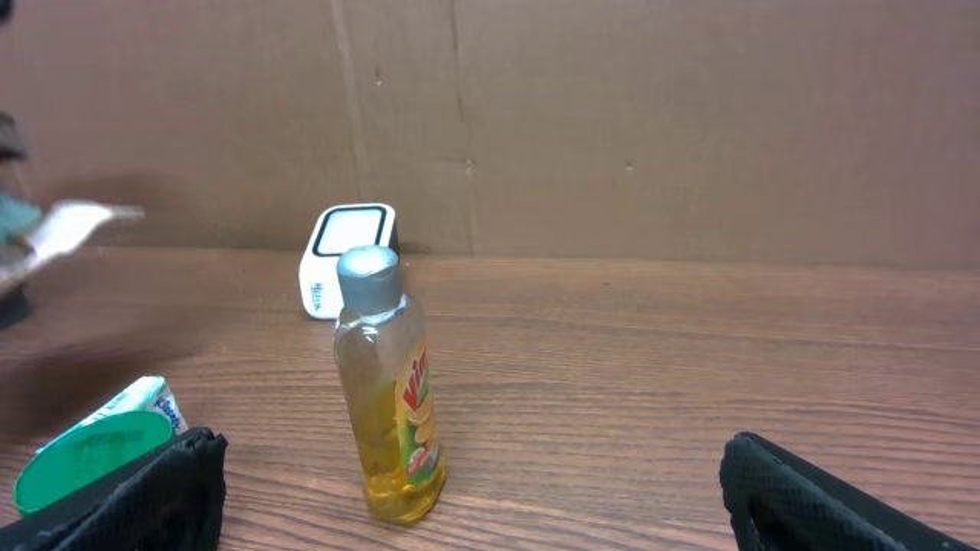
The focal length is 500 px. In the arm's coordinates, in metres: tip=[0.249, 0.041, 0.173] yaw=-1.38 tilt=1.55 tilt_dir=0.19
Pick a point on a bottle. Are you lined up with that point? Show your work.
Bottle: pixel (378, 339)
Spot straight below the gripper: below the picture
Error right in the picture ≈ -0.059 m
Error up in the picture ≈ 0.140 m
Picture right, in the arm's axes = (cos(yaw), sin(yaw)) = (cos(-1.38), sin(-1.38)) = (0.190, -0.982)
Picture up, in the arm's axes = (-sin(yaw), cos(yaw)) = (0.982, 0.190)
Move = error right · picture right + error up · picture up = -0.059 · (0.190, -0.982) + 0.140 · (0.982, 0.190) = (0.126, 0.085) m
Target = tip + move = (0.249, 0.041) + (0.126, 0.085) = (0.375, 0.126) m
Distance to move = √(0.126² + 0.085²) = 0.152 m
Lined up (within 0.02 m)? 0.152 ≥ 0.02, so no
